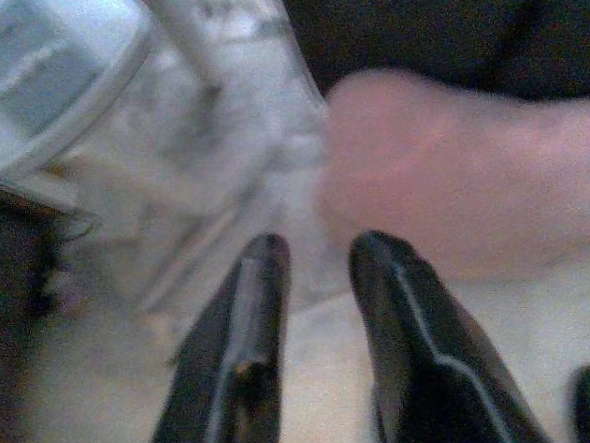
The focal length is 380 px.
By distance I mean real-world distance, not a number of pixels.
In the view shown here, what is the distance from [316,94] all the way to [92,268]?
627mm

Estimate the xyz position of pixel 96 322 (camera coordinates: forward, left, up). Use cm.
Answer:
(80.0, 41.8, -21.3)

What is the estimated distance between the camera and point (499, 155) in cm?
35.5

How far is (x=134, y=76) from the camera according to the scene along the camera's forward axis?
13.90 inches

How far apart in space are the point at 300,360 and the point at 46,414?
607mm

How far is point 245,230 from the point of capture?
731mm

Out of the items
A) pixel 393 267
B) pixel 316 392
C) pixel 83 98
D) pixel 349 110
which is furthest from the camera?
pixel 316 392

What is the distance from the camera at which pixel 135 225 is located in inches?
31.25

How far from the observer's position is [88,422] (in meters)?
0.800

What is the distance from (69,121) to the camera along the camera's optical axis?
13.15 inches

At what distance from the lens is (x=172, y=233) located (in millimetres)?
772

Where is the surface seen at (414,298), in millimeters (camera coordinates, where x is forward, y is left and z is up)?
(67, -21, -13)

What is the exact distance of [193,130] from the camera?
2.618 ft

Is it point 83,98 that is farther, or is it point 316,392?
point 316,392

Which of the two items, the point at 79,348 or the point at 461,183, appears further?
the point at 79,348

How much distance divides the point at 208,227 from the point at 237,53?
379 millimetres

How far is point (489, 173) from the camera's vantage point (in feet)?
1.198

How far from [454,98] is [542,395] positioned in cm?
48.2

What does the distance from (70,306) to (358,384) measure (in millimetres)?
604

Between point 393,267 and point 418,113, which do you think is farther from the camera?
point 418,113

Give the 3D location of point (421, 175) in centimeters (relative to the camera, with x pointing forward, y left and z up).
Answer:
(38.6, -12.8, 4.7)

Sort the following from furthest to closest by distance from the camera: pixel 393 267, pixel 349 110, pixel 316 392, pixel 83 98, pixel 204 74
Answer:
pixel 204 74
pixel 316 392
pixel 349 110
pixel 83 98
pixel 393 267

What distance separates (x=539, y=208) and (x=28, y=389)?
101.5 cm
